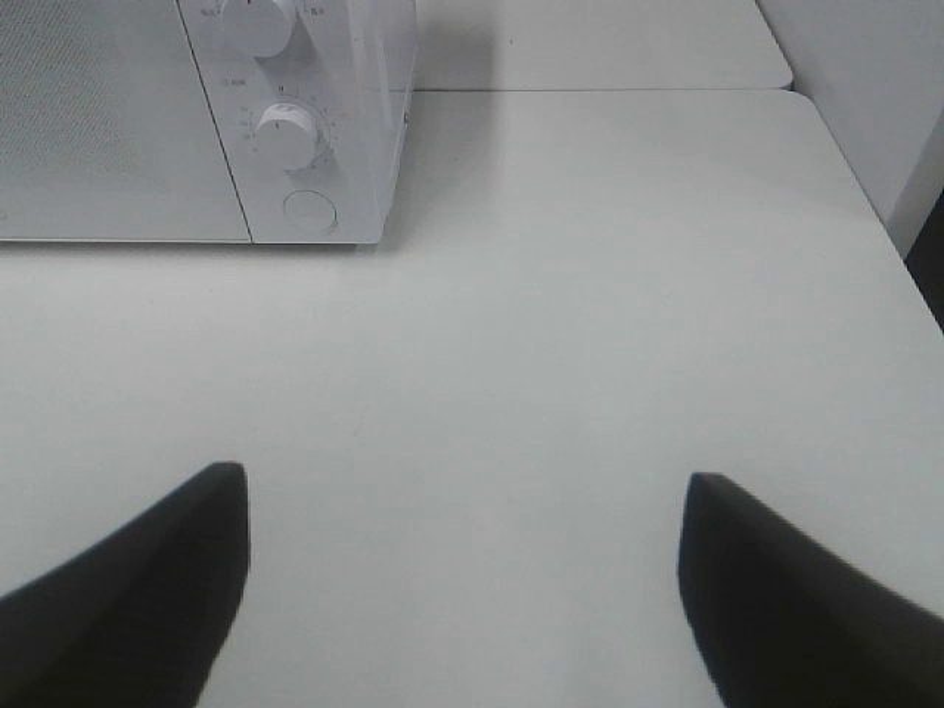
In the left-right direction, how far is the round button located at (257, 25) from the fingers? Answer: left: 11 cm
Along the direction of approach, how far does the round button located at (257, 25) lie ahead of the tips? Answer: about 33 cm
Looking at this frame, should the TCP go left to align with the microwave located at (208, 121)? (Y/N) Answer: Y
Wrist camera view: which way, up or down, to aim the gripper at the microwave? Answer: up
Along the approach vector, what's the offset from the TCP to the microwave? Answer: about 38 cm
